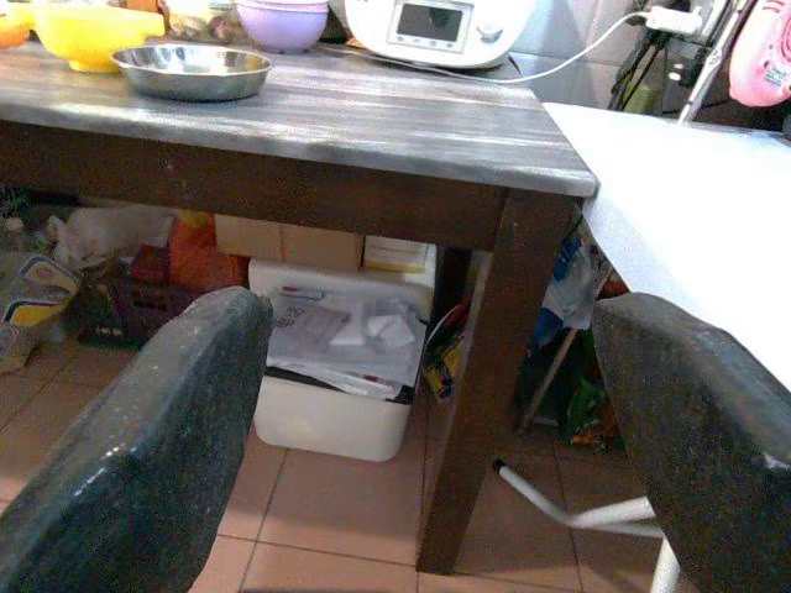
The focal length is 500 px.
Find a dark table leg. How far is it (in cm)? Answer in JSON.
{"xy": [512, 283], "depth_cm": 51.2}
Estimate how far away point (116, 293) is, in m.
1.105
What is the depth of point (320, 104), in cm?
52.3
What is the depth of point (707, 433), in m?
0.066
